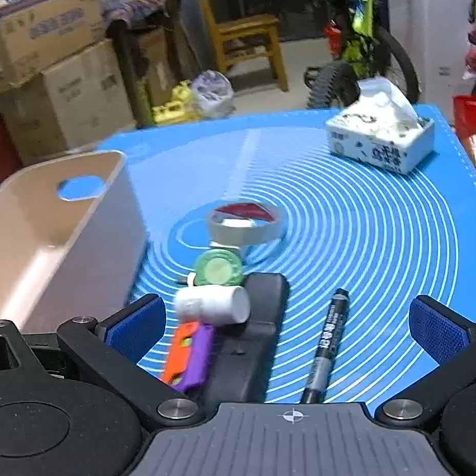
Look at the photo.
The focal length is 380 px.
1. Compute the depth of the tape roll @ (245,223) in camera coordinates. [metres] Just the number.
0.412
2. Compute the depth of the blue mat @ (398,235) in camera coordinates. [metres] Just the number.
0.410
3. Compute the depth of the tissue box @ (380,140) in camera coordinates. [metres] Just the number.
0.495
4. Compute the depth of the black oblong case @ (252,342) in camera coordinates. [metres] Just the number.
0.304
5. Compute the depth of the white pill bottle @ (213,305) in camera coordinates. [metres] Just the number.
0.312
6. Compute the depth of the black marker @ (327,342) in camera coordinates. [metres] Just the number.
0.296
